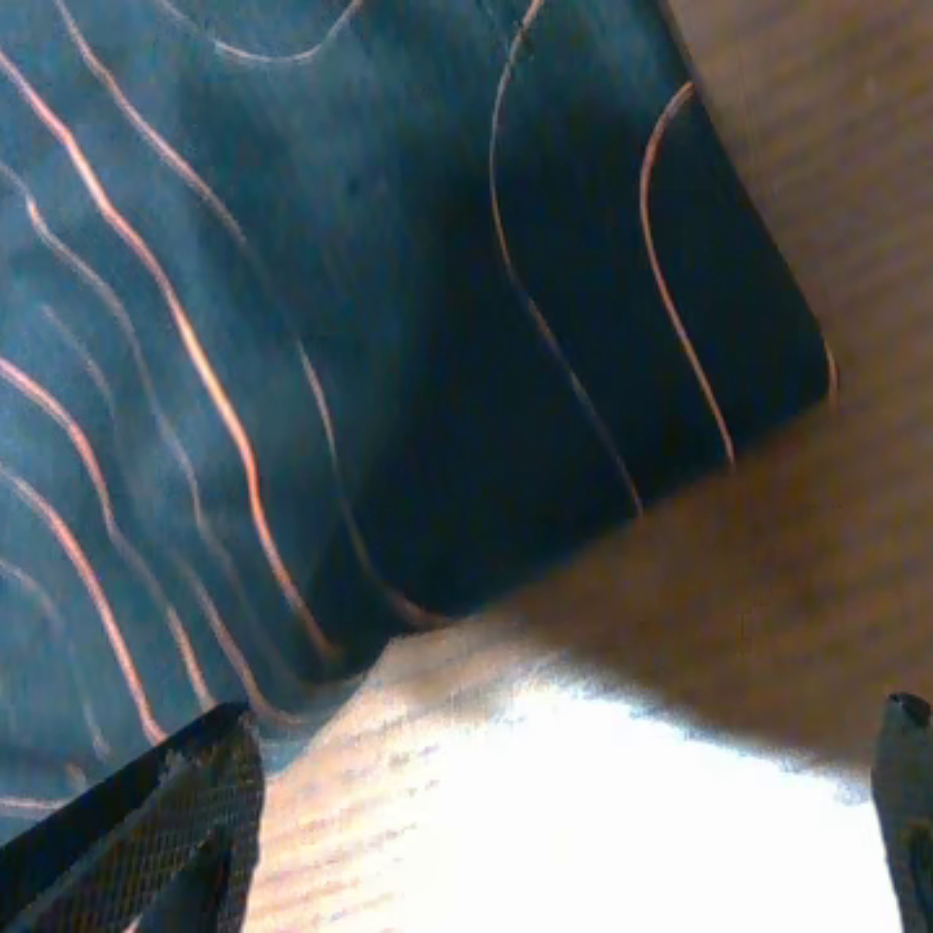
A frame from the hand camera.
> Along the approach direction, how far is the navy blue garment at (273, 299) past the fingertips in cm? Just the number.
5.0
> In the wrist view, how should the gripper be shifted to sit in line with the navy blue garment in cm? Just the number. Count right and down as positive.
[-4.3, -4.2]
